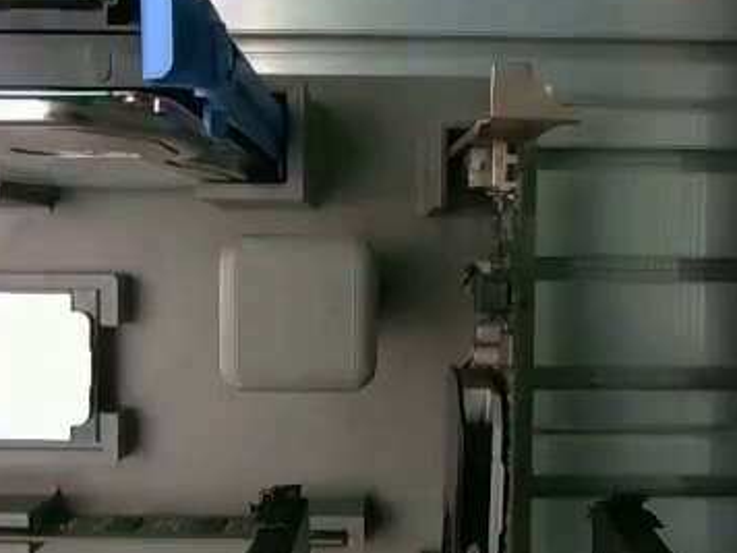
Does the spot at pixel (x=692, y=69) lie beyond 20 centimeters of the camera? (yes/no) Yes.
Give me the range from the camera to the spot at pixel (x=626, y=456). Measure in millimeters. Close to 290 millimeters.
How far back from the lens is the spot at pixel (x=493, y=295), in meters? The depth is 0.216 meters.
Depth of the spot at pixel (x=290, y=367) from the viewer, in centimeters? I'd estimate 14.9 centimeters.
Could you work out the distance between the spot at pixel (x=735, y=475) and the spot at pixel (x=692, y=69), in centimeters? Best guess: 14.7 centimeters.
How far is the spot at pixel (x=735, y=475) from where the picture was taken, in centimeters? 28.7 centimeters from the camera.
